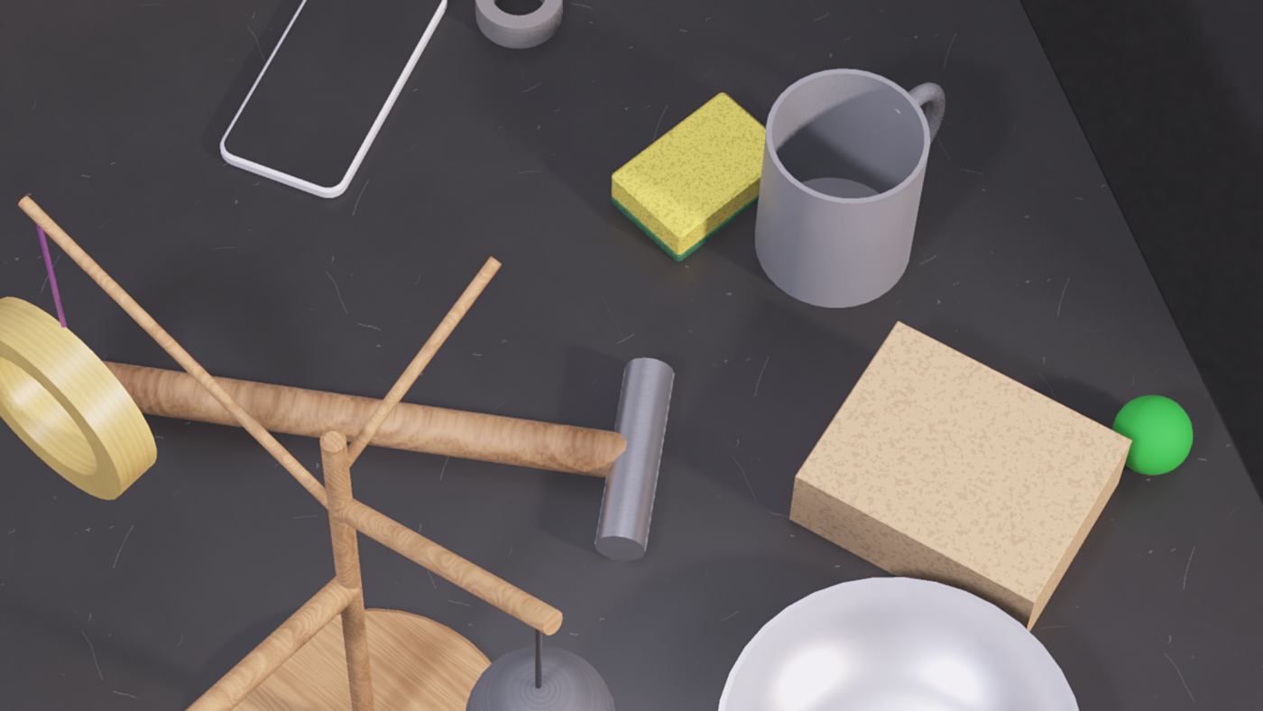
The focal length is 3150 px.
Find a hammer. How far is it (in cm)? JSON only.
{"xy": [457, 433], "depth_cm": 167.4}
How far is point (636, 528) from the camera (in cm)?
164.6
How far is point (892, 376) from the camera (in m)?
1.670
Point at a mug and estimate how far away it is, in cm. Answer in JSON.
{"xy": [843, 159], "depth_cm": 177.3}
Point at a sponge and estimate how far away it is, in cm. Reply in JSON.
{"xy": [694, 177], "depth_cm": 175.9}
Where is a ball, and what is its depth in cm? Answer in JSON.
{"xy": [1155, 434], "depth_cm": 166.5}
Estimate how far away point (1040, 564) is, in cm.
161.4
